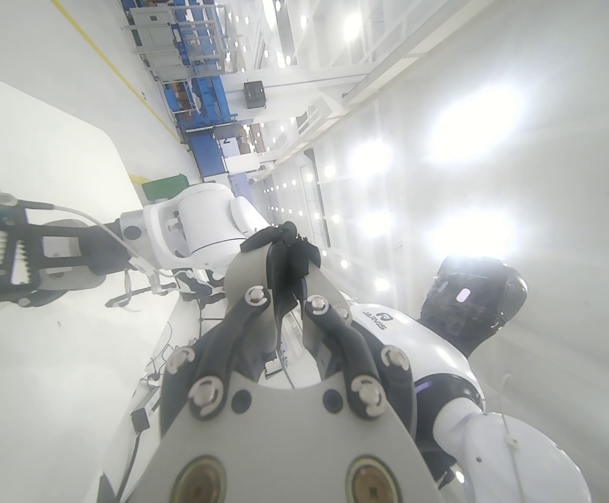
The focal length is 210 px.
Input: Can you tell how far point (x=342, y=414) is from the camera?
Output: 6 centimeters
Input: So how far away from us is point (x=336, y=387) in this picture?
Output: 7 centimeters
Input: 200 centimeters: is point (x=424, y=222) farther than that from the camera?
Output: Yes
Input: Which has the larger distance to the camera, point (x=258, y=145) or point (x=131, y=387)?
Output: Point (x=258, y=145)
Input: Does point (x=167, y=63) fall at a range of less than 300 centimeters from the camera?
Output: No
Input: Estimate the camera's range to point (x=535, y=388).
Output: 248 centimeters
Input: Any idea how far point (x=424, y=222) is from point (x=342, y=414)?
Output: 337 centimeters
